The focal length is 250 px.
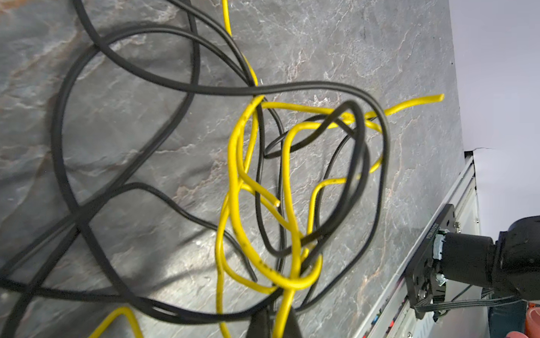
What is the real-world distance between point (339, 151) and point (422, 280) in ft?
0.73

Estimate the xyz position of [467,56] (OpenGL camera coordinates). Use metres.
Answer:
(0.383, 0.203, -0.504)

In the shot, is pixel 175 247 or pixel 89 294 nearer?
pixel 89 294

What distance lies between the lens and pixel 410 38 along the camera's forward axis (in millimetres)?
340

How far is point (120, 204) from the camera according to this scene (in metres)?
0.11

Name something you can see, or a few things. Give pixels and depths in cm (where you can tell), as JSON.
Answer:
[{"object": "yellow cable", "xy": [233, 158]}, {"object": "grey table", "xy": [371, 12], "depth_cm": 27.1}]

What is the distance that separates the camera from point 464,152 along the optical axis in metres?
0.57

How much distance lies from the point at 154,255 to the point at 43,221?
44 millimetres

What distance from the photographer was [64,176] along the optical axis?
0.318ft

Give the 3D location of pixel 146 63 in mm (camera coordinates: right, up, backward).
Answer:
(-58, 46, -120)

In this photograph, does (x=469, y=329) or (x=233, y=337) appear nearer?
(x=233, y=337)

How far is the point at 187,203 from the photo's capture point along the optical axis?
130mm

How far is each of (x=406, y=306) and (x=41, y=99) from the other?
38.2 cm

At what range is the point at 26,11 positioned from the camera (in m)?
0.09

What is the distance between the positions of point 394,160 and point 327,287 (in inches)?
6.80

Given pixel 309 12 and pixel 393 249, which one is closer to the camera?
pixel 309 12

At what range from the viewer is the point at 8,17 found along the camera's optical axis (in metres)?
0.09

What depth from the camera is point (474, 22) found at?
0.48 m
